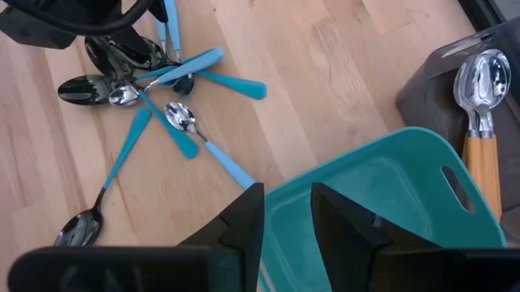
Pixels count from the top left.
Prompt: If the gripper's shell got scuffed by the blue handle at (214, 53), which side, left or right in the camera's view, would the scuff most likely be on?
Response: left

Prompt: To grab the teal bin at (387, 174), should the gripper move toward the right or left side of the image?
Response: right

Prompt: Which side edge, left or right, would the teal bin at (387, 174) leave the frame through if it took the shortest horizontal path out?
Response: right

